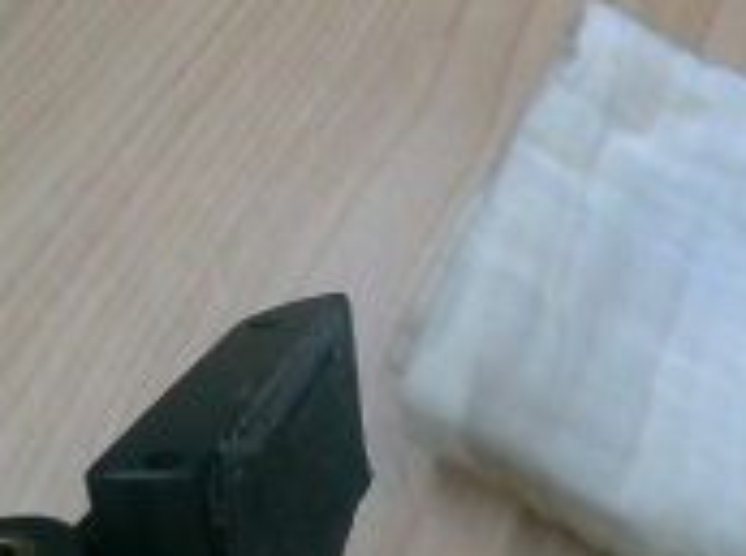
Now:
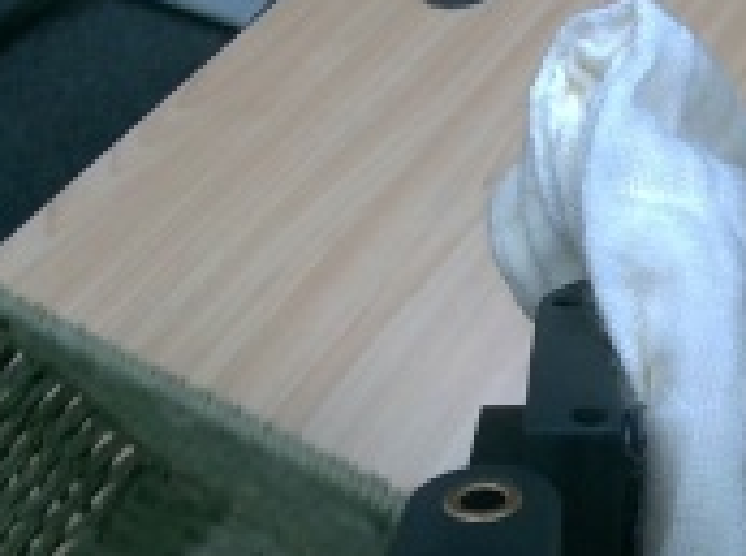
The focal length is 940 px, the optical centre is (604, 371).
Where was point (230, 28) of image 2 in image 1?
out of view
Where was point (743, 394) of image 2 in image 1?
moved
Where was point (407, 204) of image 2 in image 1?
out of view
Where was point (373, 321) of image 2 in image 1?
out of view
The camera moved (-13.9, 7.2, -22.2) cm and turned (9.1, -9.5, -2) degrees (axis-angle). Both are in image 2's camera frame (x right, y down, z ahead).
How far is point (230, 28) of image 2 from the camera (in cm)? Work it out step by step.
Match in image 1: out of view, so can't triangulate
Estimated depth ≈ 161.9 cm
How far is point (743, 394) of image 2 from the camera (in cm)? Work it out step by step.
Match in image 1: it moved, so can't triangulate
Estimated depth ≈ 9.5 cm
